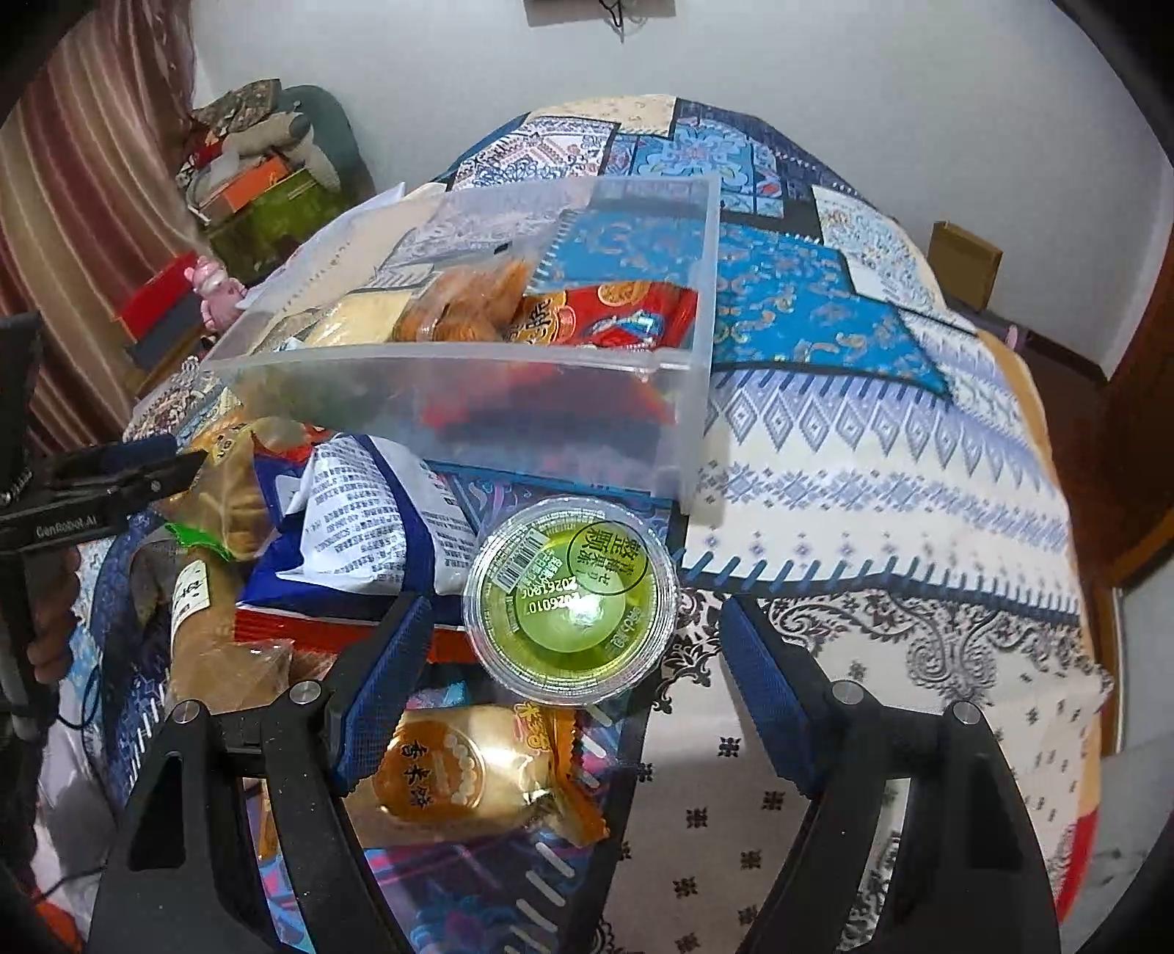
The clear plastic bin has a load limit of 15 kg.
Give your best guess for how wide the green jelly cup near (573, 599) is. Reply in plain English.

2.2 inches

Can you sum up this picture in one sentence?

A gripper reaches over a patchwork-patterned bed where packaged snacks lie beside and inside a clear plastic bin.

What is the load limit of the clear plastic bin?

The clear plastic bin has a load limit of 15 kg.

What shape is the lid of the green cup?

Round

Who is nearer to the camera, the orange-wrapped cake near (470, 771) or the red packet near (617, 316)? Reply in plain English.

The orange-wrapped cake is nearer the lens.

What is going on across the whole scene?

Two dark gripper jaws with blue pads are open over a bed covered in a patchwork-patterned fabric, with a sealed green cup between them. Other wrapped snacks lie to the left, and a clear plastic bin behind them holds more packages. A striped curtain, a pile of belongings and a plain pale wall are in the background, and another gripper is partly visible at the left edge.

